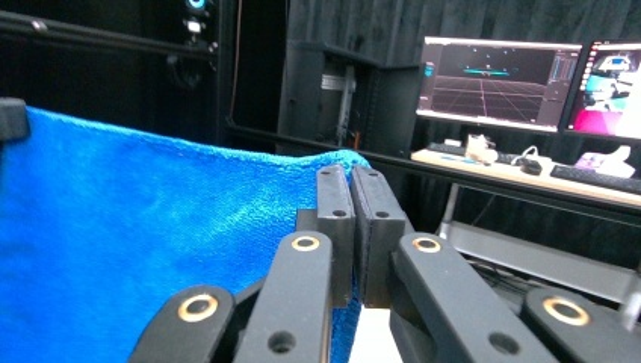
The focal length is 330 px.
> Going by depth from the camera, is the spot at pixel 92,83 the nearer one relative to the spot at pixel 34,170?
no
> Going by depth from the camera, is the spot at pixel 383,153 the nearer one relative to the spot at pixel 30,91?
no
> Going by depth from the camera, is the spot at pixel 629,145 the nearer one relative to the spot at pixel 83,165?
no
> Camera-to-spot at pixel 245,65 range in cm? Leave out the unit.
154
